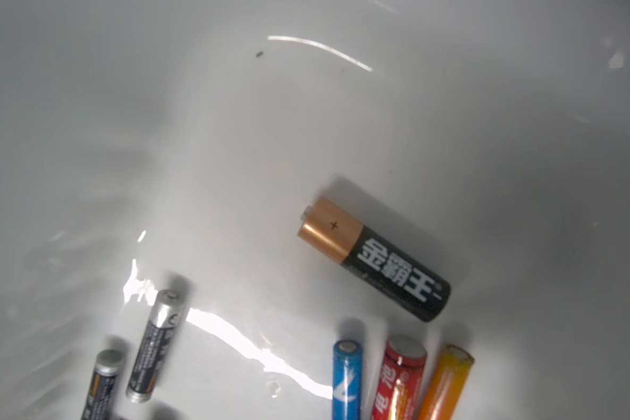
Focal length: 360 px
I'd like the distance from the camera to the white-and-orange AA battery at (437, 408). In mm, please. Around 122 mm.
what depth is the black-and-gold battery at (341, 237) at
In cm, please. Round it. Somewhere near 11 cm.
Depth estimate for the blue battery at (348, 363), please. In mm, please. The blue battery at (348, 363) sits about 123 mm away.
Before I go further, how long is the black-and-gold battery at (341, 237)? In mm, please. It measures roughly 50 mm.
